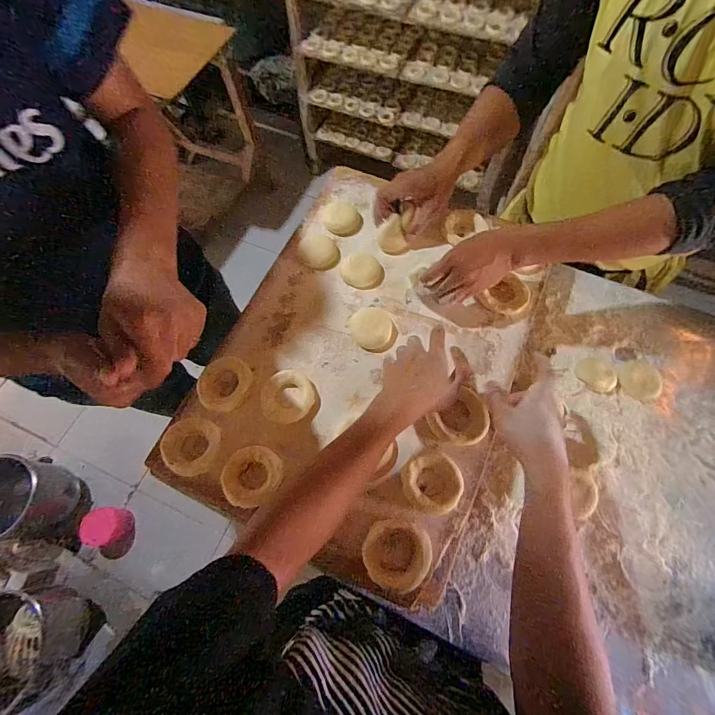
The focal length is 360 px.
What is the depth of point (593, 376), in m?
0.565
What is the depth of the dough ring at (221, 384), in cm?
52.9
